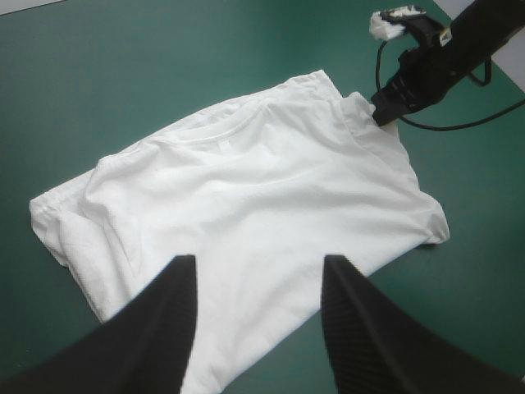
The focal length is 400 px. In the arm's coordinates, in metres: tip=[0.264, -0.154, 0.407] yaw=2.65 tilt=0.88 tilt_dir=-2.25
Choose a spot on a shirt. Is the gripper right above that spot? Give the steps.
Shirt: at (246, 198)
Going straight down, the gripper lands at: (194, 365)
Error right in the picture ≈ 0.054 m
Error up in the picture ≈ 0.185 m
Picture right, in the arm's axes = (cos(yaw), sin(yaw)) = (cos(2.65), sin(2.65)) = (-0.882, 0.472)
Picture up, in the arm's axes = (-sin(yaw), cos(yaw)) = (-0.472, -0.882)
Move = error right · picture right + error up · picture up = 0.054 · (-0.882, 0.472) + 0.185 · (-0.472, -0.882) = (-0.135, -0.138) m
Target = tip + move = (0.264, -0.154) + (-0.135, -0.138) = (0.129, -0.292) m
Distance to move = √((-0.135)² + (-0.138)²) = 0.193 m
Lined up (within 0.02 m)? 0.193 ≥ 0.02, so no
